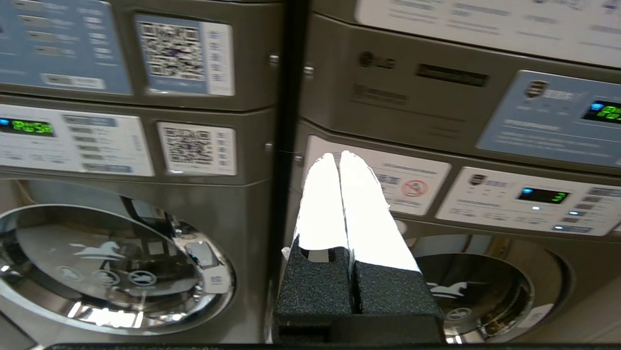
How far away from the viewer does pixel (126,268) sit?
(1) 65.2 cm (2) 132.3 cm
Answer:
1
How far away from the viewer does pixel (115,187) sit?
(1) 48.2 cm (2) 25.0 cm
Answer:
1
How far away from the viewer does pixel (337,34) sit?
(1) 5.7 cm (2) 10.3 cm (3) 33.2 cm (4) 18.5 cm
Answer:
3
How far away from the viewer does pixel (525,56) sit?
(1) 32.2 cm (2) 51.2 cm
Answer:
1
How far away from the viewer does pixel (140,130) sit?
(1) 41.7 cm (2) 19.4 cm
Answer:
1
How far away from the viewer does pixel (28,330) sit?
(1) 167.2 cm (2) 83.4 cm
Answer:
2
